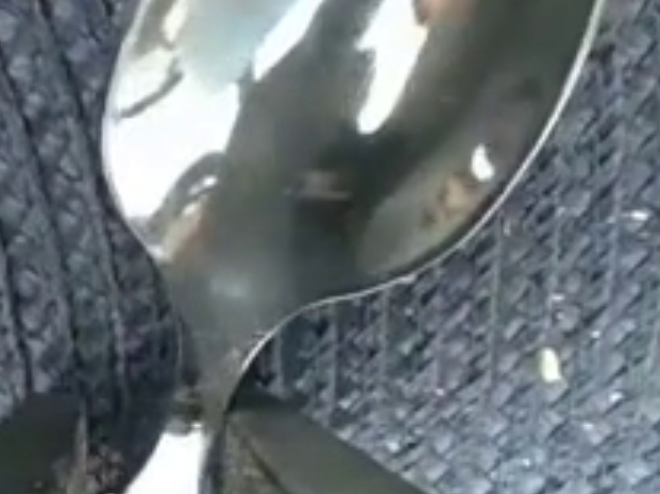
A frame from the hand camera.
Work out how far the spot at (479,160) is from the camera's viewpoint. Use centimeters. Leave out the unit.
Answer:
9.6
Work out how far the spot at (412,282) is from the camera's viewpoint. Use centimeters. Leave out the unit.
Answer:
10.3
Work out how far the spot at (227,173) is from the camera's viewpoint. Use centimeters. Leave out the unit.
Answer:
9.0
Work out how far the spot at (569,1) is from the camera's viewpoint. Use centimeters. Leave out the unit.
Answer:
9.1
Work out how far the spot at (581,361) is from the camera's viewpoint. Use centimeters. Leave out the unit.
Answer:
10.9
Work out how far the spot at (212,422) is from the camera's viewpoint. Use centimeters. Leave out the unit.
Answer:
10.3
